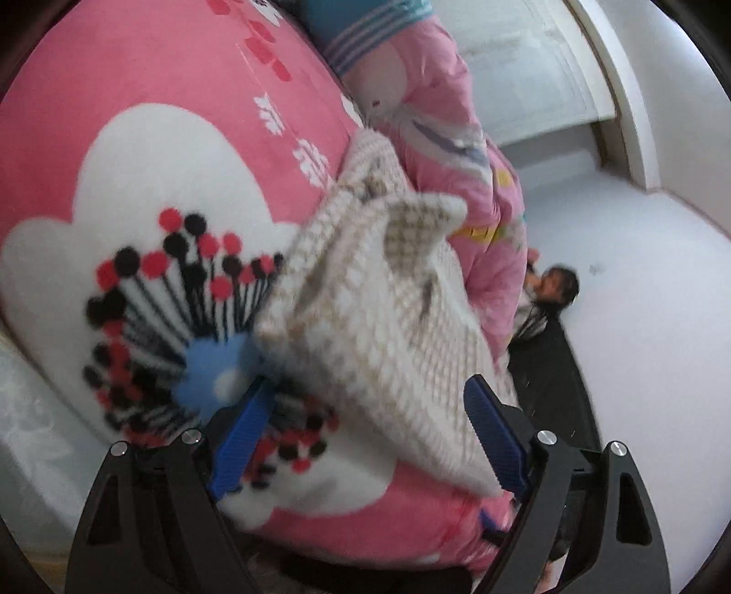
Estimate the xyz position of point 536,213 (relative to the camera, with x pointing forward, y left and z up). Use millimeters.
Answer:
(2039, -1502, 809)

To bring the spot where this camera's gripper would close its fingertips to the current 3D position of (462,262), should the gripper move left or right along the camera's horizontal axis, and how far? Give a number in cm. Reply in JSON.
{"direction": "right", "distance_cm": 29.6}

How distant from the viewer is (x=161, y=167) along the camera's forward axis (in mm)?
89

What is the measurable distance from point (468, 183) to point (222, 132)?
0.689 meters

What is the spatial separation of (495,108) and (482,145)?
1.554 m

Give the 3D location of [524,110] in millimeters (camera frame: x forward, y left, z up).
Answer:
(1515, -1226, 1512)

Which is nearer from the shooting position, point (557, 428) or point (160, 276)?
point (160, 276)

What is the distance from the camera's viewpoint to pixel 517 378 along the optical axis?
110.3 centimetres

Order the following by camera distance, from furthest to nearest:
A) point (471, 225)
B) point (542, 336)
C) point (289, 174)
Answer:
point (542, 336)
point (471, 225)
point (289, 174)

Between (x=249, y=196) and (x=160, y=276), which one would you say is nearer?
(x=160, y=276)

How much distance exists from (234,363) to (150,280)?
0.048 meters

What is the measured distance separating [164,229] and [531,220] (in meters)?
2.518

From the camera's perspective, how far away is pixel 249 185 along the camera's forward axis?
0.132 m

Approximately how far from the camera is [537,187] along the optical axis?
7.578ft

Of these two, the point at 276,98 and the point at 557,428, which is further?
the point at 557,428

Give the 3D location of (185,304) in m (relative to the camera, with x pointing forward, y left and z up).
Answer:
(0.091, 0.069, 0.001)

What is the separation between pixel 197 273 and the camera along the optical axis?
0.316ft

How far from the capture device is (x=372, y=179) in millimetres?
223

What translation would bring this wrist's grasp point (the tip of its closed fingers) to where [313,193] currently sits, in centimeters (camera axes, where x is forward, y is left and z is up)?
(6.2, 3.9, 11.7)

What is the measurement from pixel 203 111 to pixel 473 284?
90.1 cm

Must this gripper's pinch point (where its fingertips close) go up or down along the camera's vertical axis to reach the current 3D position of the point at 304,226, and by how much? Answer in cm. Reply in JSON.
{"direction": "up", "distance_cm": 8.3}

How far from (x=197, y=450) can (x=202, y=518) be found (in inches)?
0.98

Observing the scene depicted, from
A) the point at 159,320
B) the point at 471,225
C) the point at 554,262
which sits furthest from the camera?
the point at 554,262

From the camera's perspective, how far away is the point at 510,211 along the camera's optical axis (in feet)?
2.364

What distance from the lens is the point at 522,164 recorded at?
218.7 centimetres

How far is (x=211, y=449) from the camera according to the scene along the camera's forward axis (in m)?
0.066

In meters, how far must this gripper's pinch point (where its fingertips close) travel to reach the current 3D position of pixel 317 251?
0.073
